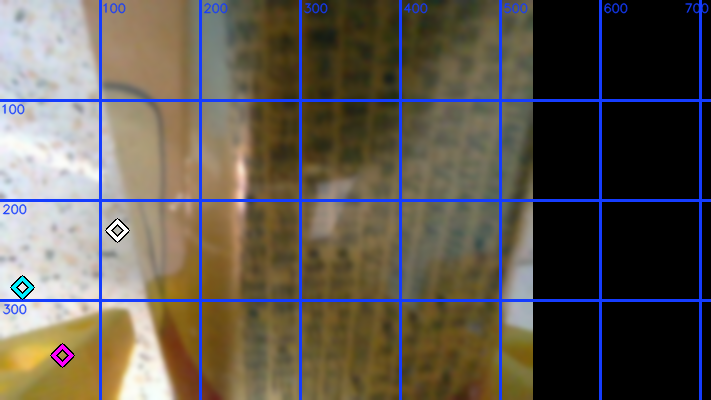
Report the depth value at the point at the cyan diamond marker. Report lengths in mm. 104
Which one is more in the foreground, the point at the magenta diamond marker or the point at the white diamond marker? point at the magenta diamond marker
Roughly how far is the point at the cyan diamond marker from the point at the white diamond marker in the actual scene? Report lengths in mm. 39
